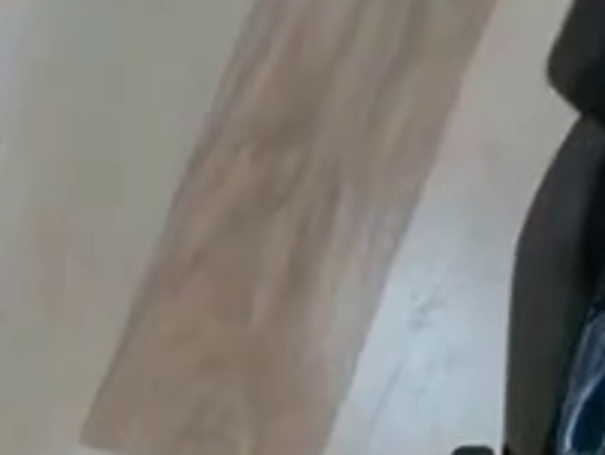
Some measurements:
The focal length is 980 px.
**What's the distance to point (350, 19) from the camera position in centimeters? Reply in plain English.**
That's 20.6cm.

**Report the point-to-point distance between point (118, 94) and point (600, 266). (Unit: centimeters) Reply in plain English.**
I get 12.3cm.

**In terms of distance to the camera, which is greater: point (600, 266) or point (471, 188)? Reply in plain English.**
Farther: point (471, 188)

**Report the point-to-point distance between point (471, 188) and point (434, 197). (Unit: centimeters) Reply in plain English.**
My estimate is 0.8cm.

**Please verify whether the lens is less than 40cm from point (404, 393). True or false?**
true

